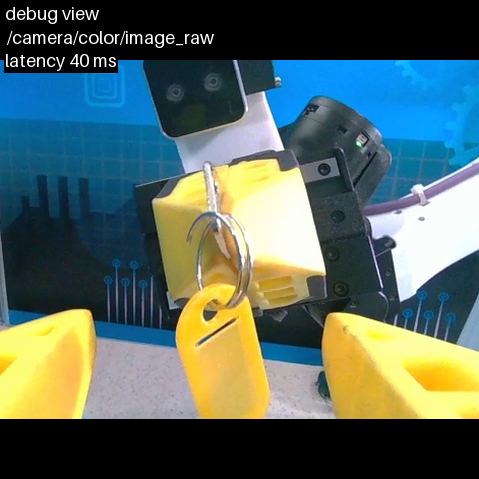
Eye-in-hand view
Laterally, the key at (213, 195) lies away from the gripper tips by 0.1 centimetres right.
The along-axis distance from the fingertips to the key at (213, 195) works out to 3.2 centimetres.
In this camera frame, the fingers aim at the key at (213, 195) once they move up.
